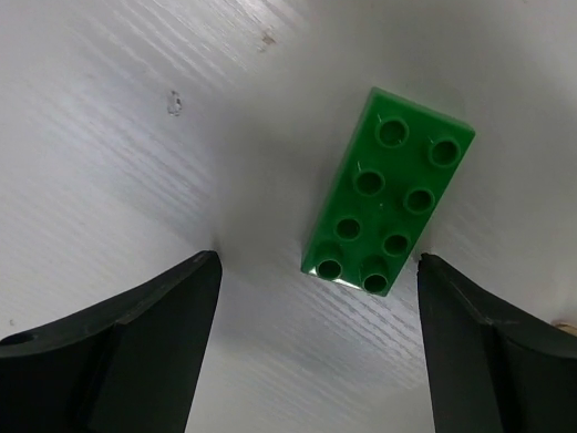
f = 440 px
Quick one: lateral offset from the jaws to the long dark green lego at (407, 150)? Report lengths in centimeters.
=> right 2.8 cm
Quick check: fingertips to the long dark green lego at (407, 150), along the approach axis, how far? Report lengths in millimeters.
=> 12 mm
